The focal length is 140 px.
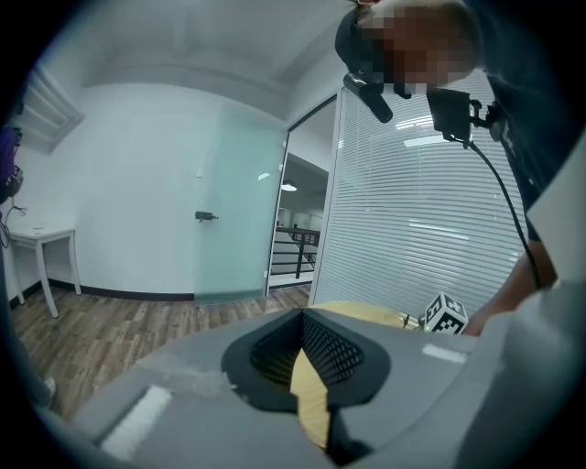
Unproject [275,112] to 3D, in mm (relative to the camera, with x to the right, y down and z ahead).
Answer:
(-332, -1767, 1532)

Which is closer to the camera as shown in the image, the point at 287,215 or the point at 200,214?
the point at 200,214

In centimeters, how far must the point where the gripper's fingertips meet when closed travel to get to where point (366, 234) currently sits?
76.7

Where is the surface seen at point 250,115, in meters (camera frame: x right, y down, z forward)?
(-0.607, -1.538, 1.354)

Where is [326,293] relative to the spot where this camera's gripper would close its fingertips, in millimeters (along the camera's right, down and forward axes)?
(193, 351, 849)

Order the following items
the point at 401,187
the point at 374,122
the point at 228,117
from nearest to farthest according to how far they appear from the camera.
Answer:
the point at 401,187 < the point at 374,122 < the point at 228,117

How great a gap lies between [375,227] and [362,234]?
9.4 centimetres

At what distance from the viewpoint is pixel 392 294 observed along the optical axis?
2.044 ft

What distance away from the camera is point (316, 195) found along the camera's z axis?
8.069 ft

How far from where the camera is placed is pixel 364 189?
78.3cm

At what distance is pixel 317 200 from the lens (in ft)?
8.15

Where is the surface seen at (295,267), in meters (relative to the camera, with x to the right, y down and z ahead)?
(-0.067, 0.547, 2.577)

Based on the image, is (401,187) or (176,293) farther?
(176,293)

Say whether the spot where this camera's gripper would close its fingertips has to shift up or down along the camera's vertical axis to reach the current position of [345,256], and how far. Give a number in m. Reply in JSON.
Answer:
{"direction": "down", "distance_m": 0.068}

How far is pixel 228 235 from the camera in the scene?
4.863 ft

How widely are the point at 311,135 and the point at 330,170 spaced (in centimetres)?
162.1

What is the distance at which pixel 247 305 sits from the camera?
1.61m

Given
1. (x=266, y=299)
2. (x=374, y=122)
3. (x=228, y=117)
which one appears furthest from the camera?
(x=266, y=299)

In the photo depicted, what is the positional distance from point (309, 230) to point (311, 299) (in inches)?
57.30

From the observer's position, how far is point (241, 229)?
1556 millimetres

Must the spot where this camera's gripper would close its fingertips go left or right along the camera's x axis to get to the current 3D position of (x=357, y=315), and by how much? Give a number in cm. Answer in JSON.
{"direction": "right", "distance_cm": 22.1}

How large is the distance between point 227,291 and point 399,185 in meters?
1.96

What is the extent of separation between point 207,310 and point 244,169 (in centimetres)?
167.4

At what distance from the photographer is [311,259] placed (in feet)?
9.03

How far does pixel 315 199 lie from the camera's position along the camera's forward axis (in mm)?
2458

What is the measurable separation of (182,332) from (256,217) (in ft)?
4.72

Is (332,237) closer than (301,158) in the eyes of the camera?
Yes
